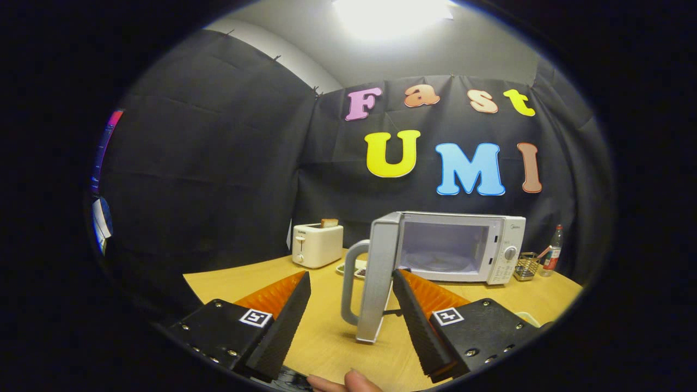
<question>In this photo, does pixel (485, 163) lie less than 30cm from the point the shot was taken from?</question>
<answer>nope</answer>
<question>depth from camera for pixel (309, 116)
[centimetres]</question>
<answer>113.1cm</answer>
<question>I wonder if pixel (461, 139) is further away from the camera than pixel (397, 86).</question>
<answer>nope</answer>
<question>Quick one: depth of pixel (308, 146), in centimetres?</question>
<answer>109.8cm</answer>
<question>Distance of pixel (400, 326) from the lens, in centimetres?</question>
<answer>25.1cm</answer>
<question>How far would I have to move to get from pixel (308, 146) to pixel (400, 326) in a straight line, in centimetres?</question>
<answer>116.3cm</answer>
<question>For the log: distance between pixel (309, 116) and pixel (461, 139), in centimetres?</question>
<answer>101.6cm</answer>
